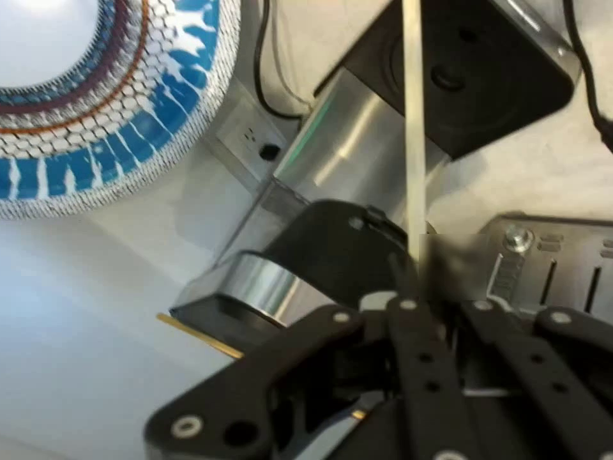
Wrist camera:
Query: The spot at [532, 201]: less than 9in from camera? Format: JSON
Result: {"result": false}
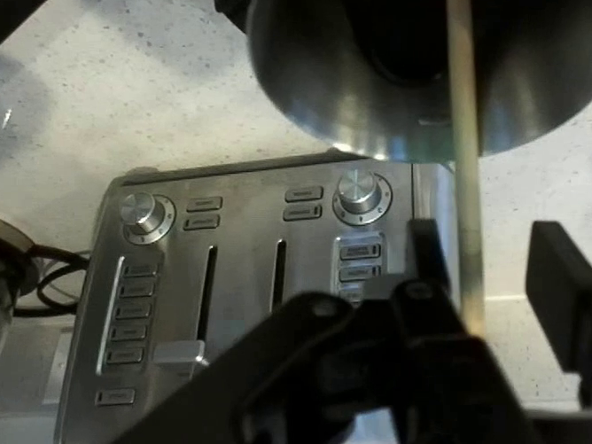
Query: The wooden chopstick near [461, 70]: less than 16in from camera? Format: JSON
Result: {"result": true}
